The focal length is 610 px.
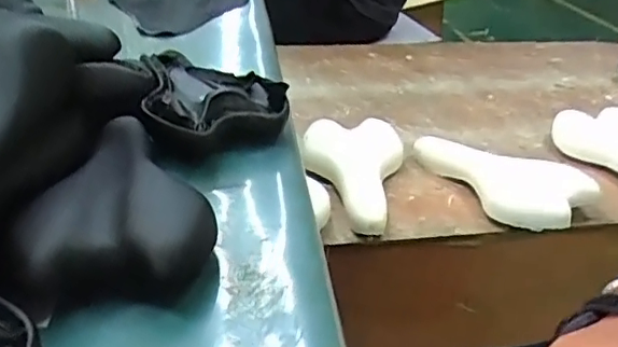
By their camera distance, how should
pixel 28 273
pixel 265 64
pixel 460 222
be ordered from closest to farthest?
1. pixel 28 273
2. pixel 460 222
3. pixel 265 64

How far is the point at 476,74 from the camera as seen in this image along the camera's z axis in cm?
137.1

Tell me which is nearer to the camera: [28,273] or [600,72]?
[28,273]

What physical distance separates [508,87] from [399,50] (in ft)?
1.169

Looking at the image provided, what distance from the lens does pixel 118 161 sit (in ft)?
1.685

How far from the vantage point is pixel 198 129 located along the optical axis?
0.594 m

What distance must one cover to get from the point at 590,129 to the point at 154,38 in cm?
75.9

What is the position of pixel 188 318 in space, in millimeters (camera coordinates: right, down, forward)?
(-82, 99, 416)

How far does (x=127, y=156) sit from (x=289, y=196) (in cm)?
15.8

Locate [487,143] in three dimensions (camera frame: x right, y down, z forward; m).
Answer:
(0.313, -0.052, 1.066)

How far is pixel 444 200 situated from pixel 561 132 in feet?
0.948

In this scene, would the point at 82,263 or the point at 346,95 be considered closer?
the point at 82,263

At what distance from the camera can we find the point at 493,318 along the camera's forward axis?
0.939 meters

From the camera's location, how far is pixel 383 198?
84.0 centimetres

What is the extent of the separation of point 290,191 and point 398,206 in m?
0.308

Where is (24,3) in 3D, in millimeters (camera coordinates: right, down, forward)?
(-462, -275, 976)

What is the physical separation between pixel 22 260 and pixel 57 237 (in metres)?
0.028

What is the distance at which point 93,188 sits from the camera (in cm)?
47.5

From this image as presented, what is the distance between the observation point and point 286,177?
612mm

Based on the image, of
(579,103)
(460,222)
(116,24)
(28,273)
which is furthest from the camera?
(579,103)

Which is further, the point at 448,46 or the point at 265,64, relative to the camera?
the point at 448,46

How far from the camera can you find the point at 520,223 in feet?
2.629

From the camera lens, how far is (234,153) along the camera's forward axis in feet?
2.045
